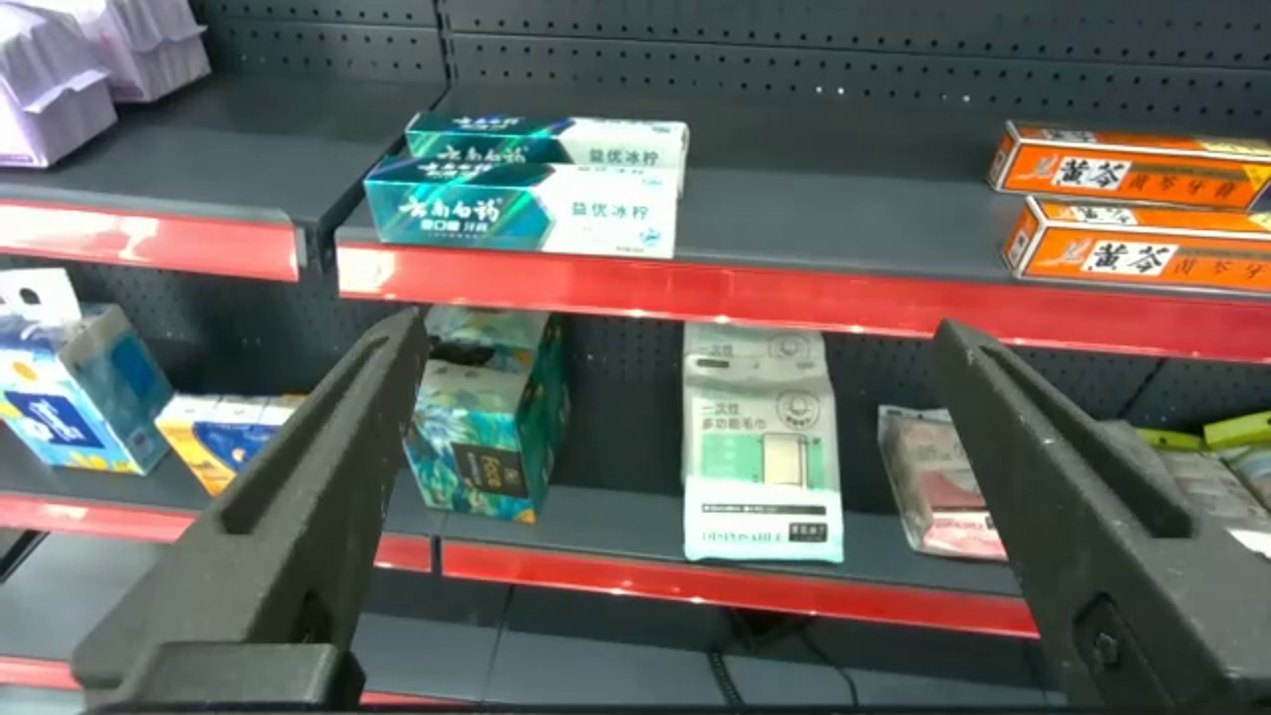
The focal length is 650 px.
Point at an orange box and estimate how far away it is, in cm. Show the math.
Position in the image: (1144, 247)
Opposite edges: (1136, 284), (1141, 206)
Size in pixels = sqrt((1141 - 1136)**2 + (284 - 206)**2) = 78 px
Physical size ~ 5.0 cm
Depth = focal length * physical size / size in pixels = 650 * 5.0 / 78 = 41.7 cm
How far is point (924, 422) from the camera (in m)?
0.834
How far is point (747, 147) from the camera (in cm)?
57.2
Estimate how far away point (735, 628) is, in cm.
102.4
